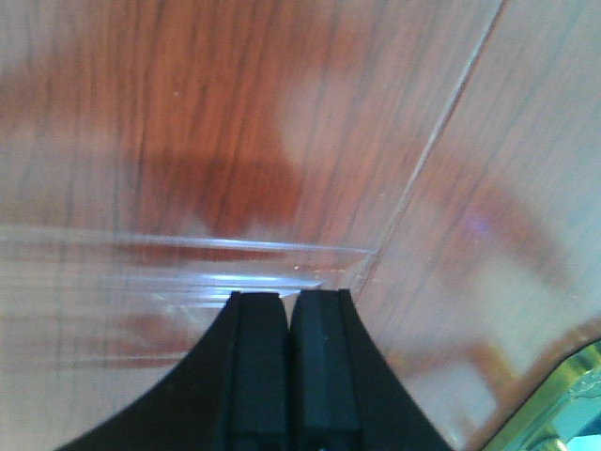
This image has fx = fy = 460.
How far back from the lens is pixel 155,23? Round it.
roughly 9 cm
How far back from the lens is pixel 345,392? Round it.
roughly 8 cm
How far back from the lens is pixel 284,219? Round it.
roughly 13 cm
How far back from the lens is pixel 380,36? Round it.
roughly 10 cm
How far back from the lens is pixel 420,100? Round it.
roughly 12 cm
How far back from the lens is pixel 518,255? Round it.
roughly 16 cm
